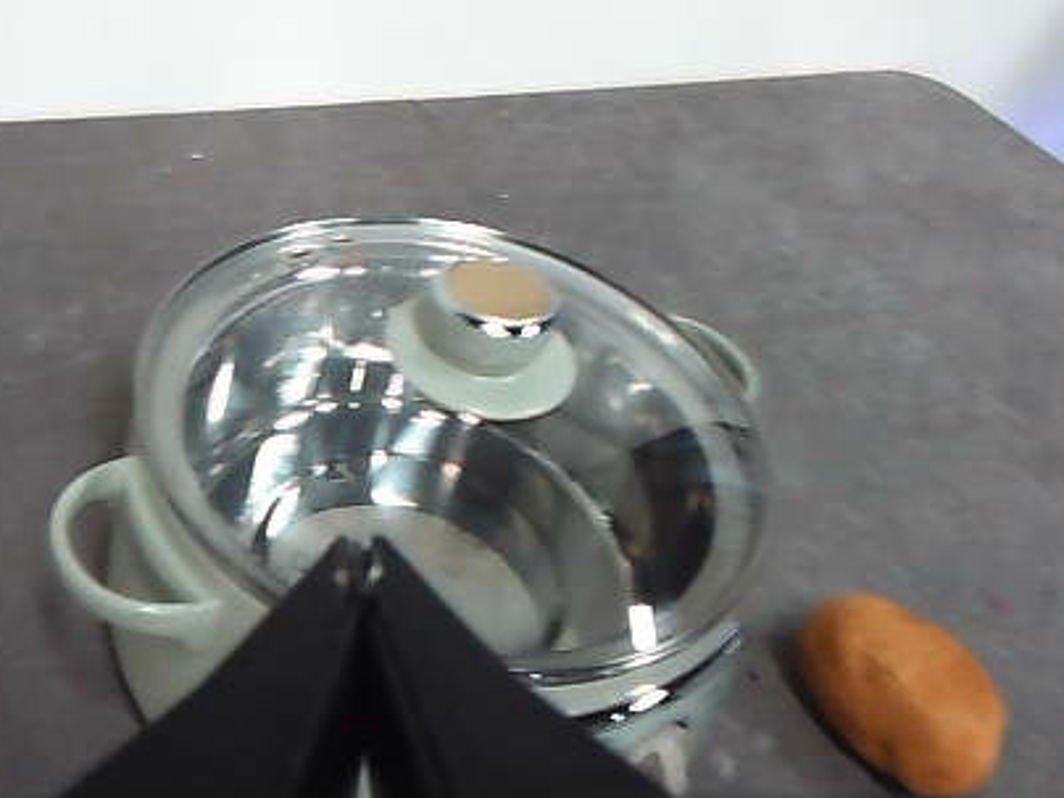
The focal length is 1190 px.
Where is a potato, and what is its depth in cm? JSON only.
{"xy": [904, 688], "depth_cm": 49.8}
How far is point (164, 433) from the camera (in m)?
0.411
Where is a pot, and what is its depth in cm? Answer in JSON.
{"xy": [420, 493], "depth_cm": 56.6}
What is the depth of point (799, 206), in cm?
91.0
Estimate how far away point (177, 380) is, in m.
0.435
